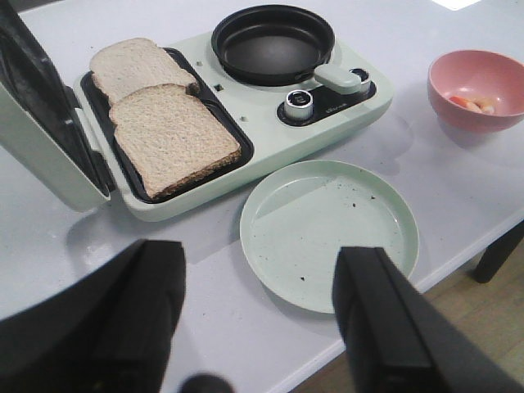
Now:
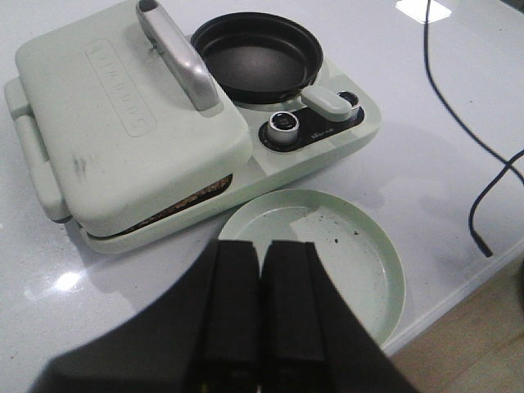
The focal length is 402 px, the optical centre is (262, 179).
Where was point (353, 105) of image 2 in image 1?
[363, 79]
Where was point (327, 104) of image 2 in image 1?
[338, 79]
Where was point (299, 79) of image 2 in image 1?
[313, 61]
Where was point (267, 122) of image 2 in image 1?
[284, 101]
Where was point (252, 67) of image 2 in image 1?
[269, 54]
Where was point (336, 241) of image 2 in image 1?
[353, 205]
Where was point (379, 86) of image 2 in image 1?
[393, 63]
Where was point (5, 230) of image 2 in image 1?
[62, 210]
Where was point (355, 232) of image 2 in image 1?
[372, 197]
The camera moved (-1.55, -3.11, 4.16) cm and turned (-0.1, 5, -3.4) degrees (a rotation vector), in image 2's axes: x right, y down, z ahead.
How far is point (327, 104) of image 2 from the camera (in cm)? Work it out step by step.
Same point in image 1: (338, 79)
Lens distortion: small
Corrected for the turn = (338, 79) rotated by (0.1, -5, 3.4) degrees = (308, 83)
Shift in y = 83 - 104 = -21 px
Pixels from centre = 83 - 179 = -96 px
Depth = (focal length · move down - pixels from centre · move ahead) / shift = (402 · (-3.11) - (-96) · 4.16) / (-21) = (-1250.22 - (-399.36)) / (-21) = -850.86 / (-21) = 40.5 cm
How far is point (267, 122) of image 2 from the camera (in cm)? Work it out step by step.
Same point in image 1: (284, 101)
Lens distortion: small
Corrected for the turn = (284, 101) rotated by (0.1, -5, 3.4) degrees = (254, 101)
Shift in y = 101 - 122 = -21 px
Pixels from centre = 101 - 179 = -78 px
Depth = (focal length · move down - pixels from centre · move ahead) / shift = (402 · (-3.11) - (-78) · 4.16) / (-21) = (-1250.22 - (-324.48)) / (-21) = -925.74 / (-21) = 44.1 cm
